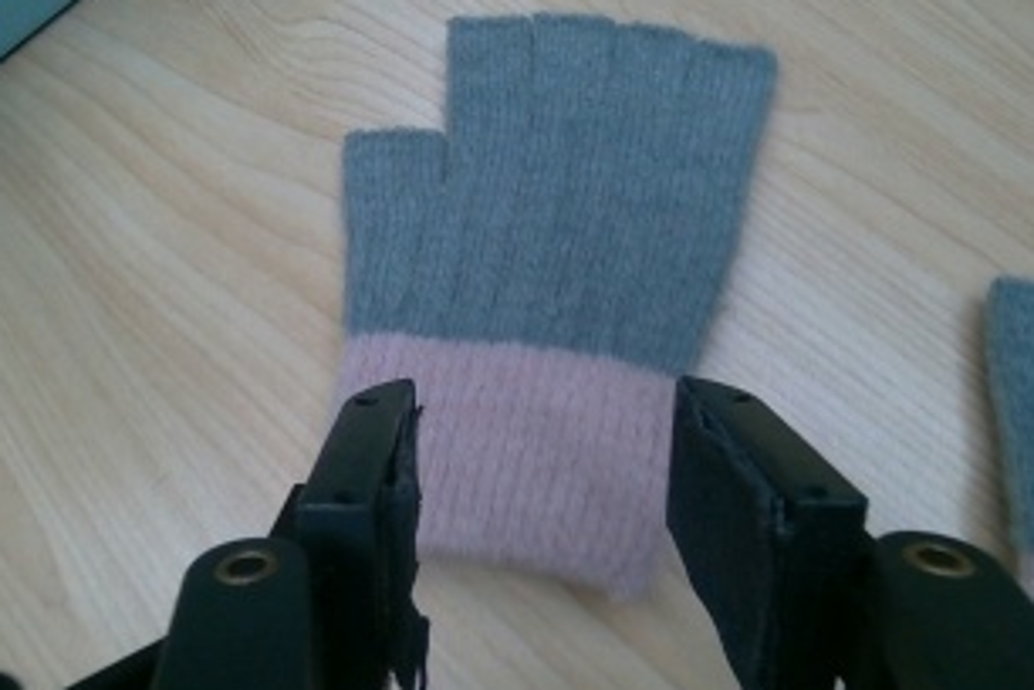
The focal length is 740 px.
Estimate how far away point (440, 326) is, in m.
0.18
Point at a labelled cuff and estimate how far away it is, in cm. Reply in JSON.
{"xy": [545, 427], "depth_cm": 17.3}
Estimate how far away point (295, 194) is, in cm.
21.1
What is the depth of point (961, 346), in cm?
17.7
